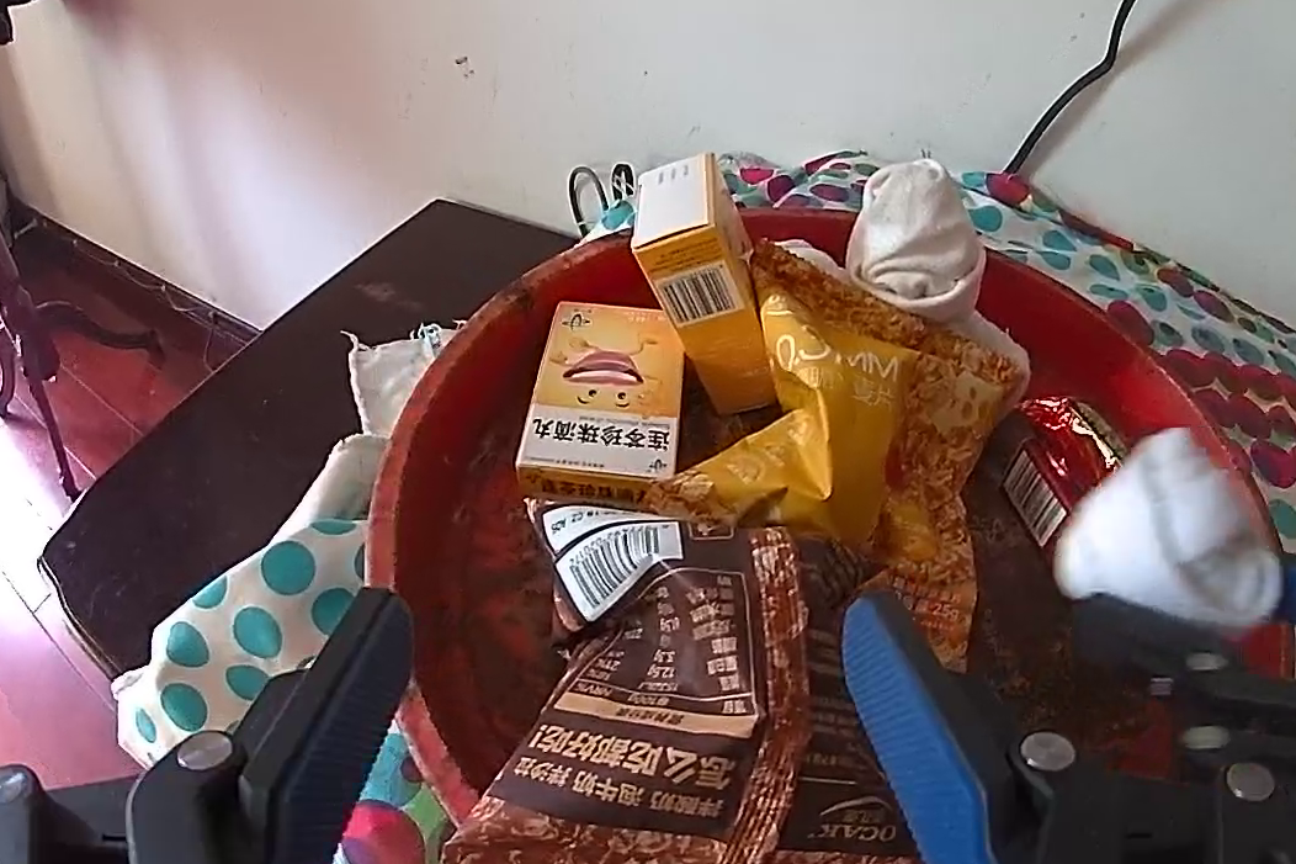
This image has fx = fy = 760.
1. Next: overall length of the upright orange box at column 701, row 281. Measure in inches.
about 3.9 in
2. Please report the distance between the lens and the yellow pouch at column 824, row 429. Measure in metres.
about 0.221 m
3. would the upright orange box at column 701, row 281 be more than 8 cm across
no
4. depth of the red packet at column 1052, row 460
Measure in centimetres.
about 24.6 cm
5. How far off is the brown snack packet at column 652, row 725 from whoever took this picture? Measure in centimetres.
about 15.0 cm
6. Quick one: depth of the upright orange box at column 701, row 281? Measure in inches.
about 10.1 in
